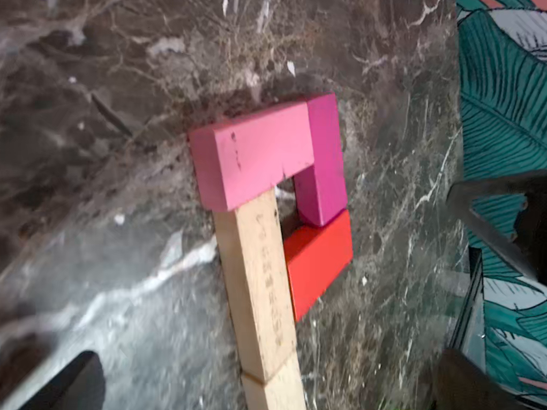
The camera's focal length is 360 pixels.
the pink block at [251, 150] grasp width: 0.029 m.
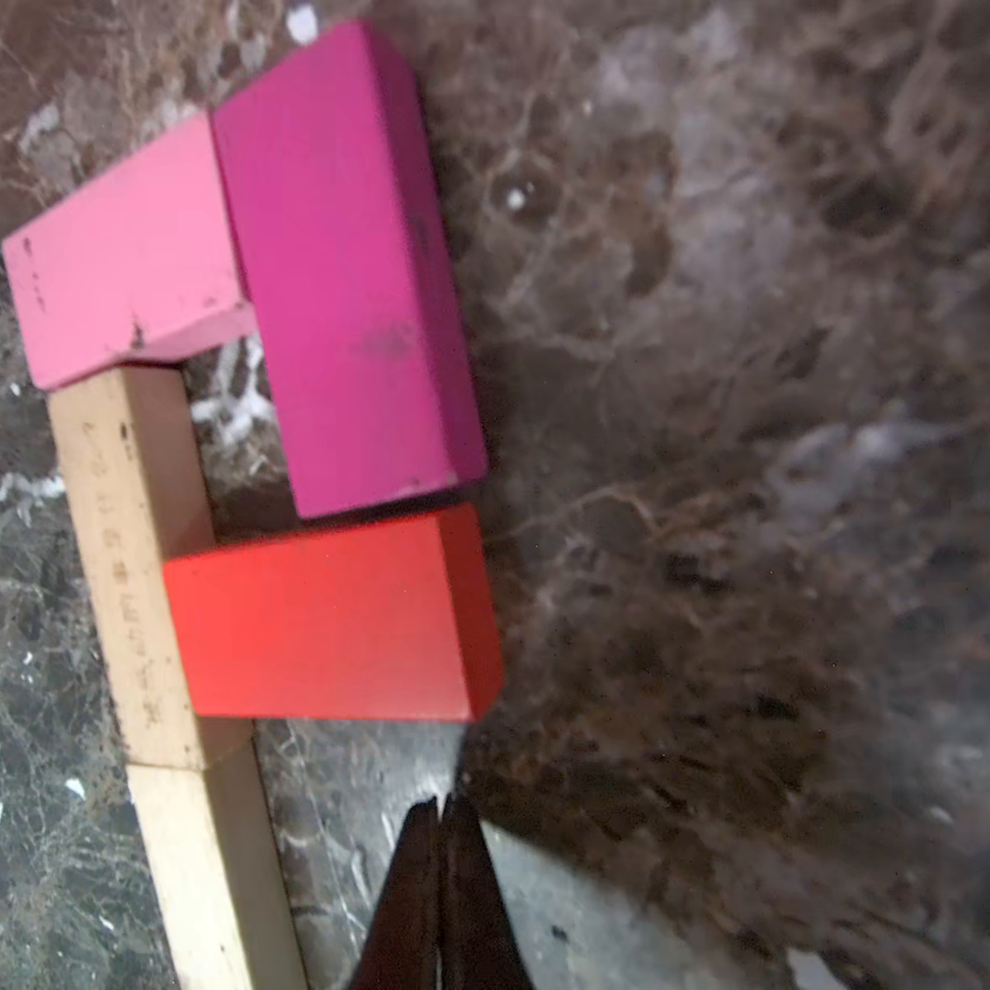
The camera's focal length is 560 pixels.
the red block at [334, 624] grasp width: 0.029 m.
